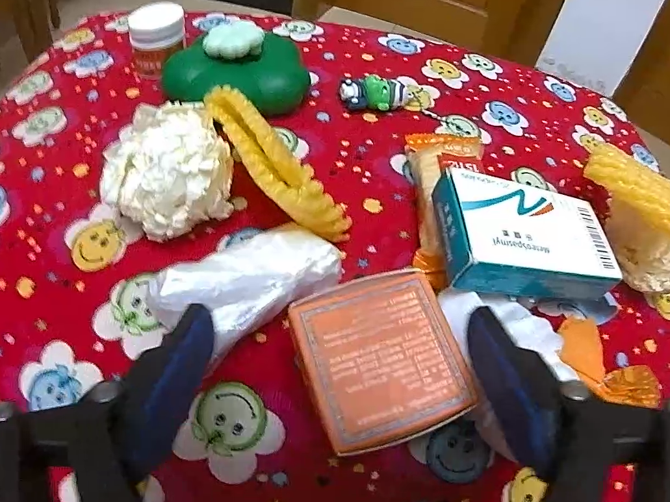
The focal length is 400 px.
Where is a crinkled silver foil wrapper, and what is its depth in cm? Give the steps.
Position in the image: (249, 279)
Edges: (221, 244), (269, 320)
Span in pixels = sqrt((269 - 221)^2 + (320 - 244)^2) = 90 px
True span: about 3.3 cm
Depth = focal length * true span / span in pixels = 400 * 3.3 / 90 = 14.7 cm
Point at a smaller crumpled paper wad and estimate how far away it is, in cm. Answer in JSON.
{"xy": [658, 262], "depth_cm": 17.1}
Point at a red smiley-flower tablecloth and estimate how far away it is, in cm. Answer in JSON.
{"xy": [23, 294], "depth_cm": 13.4}
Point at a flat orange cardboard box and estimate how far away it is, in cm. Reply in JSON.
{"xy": [381, 362], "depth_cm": 10.6}
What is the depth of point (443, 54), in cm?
32.0
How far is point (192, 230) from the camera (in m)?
0.176
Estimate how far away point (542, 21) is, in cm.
120.0
